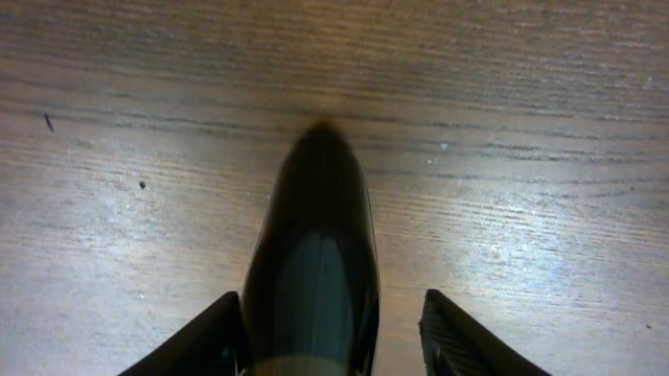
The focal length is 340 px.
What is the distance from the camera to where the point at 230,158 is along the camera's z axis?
134 millimetres

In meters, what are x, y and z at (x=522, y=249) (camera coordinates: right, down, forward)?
(0.085, 0.027, 0.154)

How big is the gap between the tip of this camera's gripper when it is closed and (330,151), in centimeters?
5.7

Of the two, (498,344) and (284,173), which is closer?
(498,344)

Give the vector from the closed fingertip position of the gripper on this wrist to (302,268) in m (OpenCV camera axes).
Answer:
(-0.007, -0.015, -0.017)

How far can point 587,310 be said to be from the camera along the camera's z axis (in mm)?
174

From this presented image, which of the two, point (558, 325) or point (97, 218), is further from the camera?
point (558, 325)

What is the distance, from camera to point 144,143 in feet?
0.433

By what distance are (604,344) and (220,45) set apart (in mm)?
243

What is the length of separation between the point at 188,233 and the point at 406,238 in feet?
0.322

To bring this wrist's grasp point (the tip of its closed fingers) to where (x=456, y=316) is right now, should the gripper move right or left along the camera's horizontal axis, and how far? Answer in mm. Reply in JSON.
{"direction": "right", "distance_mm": 28}

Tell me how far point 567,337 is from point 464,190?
119 millimetres

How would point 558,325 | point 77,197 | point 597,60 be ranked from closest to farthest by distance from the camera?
1. point 597,60
2. point 77,197
3. point 558,325

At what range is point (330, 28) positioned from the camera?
11.1 cm

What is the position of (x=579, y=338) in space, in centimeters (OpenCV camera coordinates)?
(13.5, 8.3, 18.5)

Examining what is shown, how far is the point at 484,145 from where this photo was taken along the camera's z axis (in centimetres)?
13.0

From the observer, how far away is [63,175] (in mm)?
140

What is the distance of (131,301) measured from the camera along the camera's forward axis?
0.177 meters

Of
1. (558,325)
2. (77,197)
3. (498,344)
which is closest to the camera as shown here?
(498,344)

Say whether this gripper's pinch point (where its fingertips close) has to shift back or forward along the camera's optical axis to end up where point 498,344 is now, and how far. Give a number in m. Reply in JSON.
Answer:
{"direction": "back", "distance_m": 0.031}

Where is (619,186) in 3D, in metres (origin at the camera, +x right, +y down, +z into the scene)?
(0.116, -0.001, 0.137)

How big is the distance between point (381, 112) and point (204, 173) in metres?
0.075

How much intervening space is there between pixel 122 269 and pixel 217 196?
7.0 cm

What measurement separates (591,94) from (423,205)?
71 mm

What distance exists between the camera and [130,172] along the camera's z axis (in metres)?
0.139

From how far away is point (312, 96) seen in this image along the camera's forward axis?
122 millimetres

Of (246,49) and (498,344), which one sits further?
(246,49)
